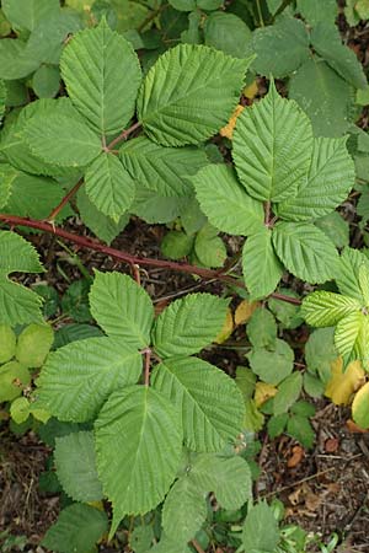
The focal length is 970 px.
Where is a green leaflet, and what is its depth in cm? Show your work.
Pixel: (137, 450)
Edge pixels: (111, 535), (142, 386)
Apparent size = sqrt((142 - 111)^2 + (535 - 386)^2) = 152 px
Actual size: about 10.5 cm
Depth = focal length * actual size / apparent size = 970 * 10.5 / 152 = 67.0 cm
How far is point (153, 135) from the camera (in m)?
0.698
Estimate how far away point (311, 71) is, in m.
0.872
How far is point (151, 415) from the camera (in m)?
0.673
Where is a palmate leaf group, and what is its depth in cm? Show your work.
Pixel: (139, 407)
Edge pixels: (139, 513), (144, 291)
Apparent size = sqrt((144 - 139)^2 + (513 - 291)^2) = 222 px
Actual size: about 15.8 cm
Depth = focal length * actual size / apparent size = 970 * 15.8 / 222 = 69.0 cm
